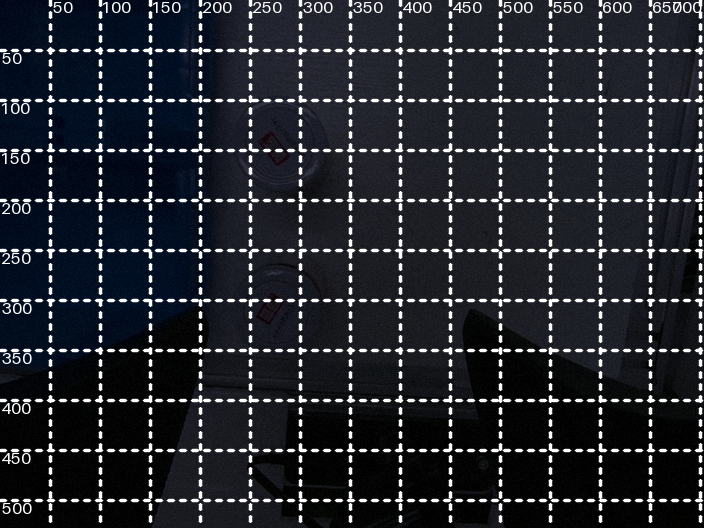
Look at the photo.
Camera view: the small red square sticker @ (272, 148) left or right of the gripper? left
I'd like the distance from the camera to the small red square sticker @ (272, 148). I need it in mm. around 277 mm
